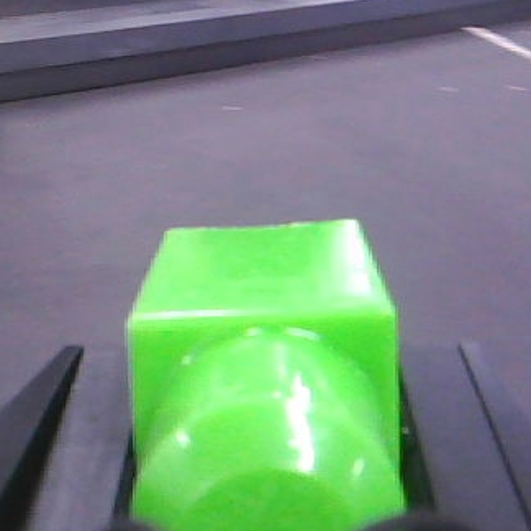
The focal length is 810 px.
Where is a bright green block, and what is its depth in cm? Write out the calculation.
Position in the image: (266, 356)
Endpoints: (136, 417), (397, 406)
Span in the image = √((397 - 136)² + (417 - 406)²) = 261 px
Actual span ≈ 3.2 cm
Depth = focal length × actual span / span in the image = 810 × 3.2 / 261 = 9.9 cm
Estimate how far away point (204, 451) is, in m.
0.087
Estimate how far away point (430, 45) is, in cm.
125.5
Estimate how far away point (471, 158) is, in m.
0.939
